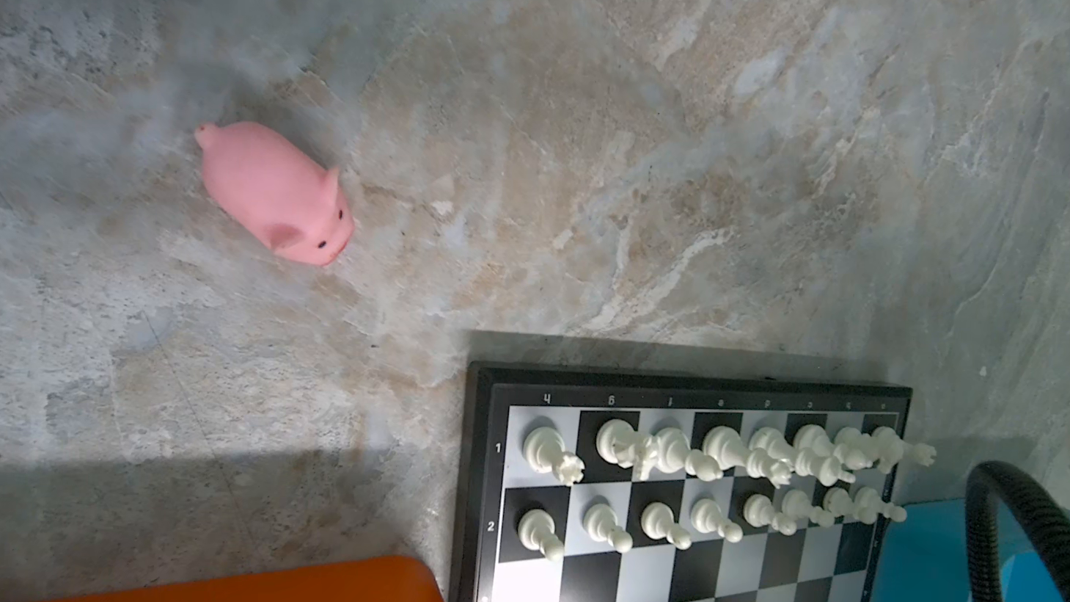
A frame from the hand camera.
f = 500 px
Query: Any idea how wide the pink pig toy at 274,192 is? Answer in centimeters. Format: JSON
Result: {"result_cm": 2.8}
